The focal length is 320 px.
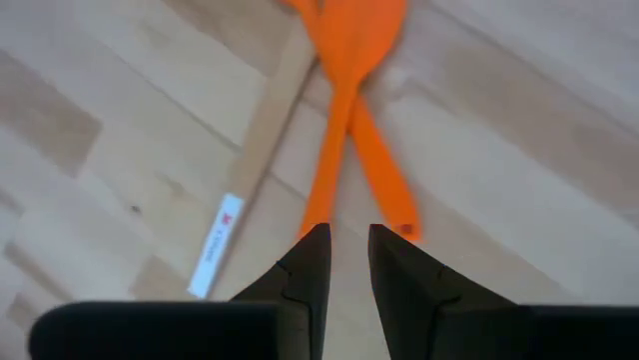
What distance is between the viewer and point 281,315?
3.4cm

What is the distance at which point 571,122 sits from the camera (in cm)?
15.7

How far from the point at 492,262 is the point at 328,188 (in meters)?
0.10

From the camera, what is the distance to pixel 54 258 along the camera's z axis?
9.28 inches

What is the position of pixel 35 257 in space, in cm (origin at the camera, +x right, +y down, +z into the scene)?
(-21.3, 5.6, 23.9)

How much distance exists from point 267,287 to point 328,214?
4.96 inches

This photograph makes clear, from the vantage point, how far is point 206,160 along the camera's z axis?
200 millimetres

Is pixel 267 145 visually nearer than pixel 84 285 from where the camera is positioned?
Yes

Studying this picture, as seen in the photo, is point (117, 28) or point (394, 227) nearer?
point (394, 227)

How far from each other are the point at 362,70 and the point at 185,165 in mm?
123

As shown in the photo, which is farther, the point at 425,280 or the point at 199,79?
the point at 199,79

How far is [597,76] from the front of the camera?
0.15m

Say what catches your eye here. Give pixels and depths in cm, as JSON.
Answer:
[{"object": "spoons", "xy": [344, 120], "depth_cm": 17.3}]

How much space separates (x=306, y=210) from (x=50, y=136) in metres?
0.19

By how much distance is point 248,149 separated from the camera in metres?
0.19

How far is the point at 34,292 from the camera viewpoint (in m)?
0.24

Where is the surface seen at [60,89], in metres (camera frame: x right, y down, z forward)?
(-0.176, -0.063, 0.217)

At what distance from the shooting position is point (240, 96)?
0.627ft
